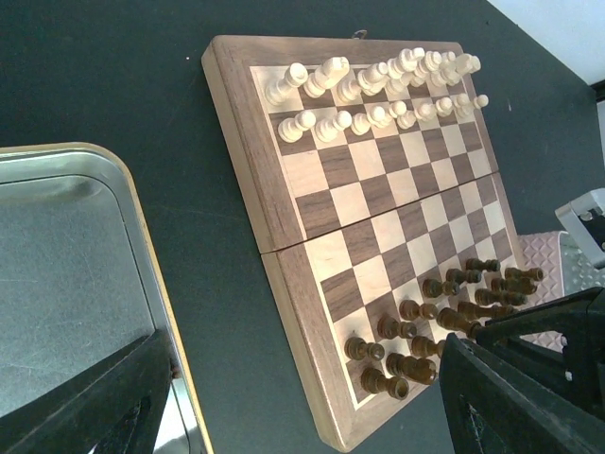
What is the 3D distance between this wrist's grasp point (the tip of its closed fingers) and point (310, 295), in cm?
14.9

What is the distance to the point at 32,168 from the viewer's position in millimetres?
169

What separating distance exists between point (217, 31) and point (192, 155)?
0.315 ft

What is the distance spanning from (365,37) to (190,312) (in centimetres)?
29.0

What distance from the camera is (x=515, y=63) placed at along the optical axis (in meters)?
0.513

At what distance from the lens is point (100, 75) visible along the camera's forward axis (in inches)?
8.49

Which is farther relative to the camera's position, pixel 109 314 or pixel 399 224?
pixel 399 224

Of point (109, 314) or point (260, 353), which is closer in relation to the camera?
point (109, 314)

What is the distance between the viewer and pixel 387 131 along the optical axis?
12.12 inches

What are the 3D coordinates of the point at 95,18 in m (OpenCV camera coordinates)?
(-0.124, -0.125, 0.218)

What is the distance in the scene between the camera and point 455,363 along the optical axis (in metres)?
0.086

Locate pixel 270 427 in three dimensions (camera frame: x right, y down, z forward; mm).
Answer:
(-22, 130, 243)

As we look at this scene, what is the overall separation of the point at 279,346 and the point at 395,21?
33.5 cm

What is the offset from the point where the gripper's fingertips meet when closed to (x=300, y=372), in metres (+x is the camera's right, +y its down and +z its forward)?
(-0.003, 0.065, 0.159)

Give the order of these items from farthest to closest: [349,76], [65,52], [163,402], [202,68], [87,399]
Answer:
[349,76] > [202,68] > [65,52] > [163,402] > [87,399]

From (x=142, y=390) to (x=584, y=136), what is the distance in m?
0.764

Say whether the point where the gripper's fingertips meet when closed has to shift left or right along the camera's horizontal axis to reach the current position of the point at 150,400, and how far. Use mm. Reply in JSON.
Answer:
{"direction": "left", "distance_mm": 36}

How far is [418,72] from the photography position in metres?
0.291

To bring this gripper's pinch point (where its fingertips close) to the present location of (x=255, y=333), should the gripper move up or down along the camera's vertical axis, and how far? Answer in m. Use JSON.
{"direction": "down", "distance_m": 0.036}

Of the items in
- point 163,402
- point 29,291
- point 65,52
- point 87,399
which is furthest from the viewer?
point 65,52

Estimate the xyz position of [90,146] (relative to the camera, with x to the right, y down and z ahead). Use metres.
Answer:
(-0.093, -0.036, 0.160)

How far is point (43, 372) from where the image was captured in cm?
18.0

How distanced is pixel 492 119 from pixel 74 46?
44.1cm

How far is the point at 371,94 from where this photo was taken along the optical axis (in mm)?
300

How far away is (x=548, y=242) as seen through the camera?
1.332 ft

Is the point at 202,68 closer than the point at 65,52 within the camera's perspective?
No

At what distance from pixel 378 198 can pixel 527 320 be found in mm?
131
